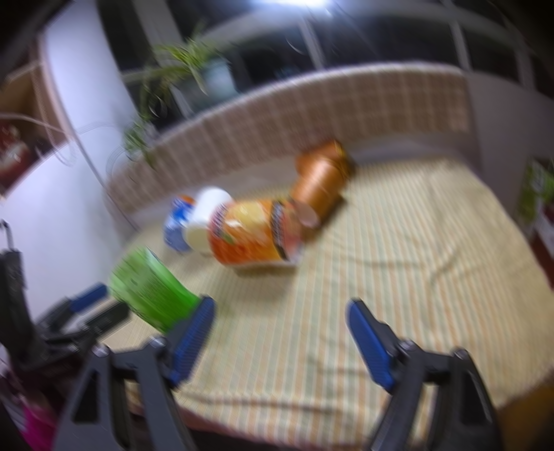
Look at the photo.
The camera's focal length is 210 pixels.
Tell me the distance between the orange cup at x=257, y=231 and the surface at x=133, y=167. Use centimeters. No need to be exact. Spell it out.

forty-five centimetres

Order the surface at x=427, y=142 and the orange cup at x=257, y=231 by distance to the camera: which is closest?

the orange cup at x=257, y=231

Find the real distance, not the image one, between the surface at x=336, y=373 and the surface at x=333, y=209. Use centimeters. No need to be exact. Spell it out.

twenty-three centimetres

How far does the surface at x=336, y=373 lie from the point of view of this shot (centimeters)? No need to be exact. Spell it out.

sixteen centimetres

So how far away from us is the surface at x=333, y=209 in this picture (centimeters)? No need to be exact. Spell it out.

thirty-two centimetres

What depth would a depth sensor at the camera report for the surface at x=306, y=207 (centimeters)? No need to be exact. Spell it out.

twenty-eight centimetres

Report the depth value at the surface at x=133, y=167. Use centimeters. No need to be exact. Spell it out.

forty-four centimetres

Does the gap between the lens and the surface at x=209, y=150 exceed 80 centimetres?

no

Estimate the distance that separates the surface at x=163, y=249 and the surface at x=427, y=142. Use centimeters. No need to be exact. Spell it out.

sixty centimetres

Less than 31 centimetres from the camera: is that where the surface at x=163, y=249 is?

no

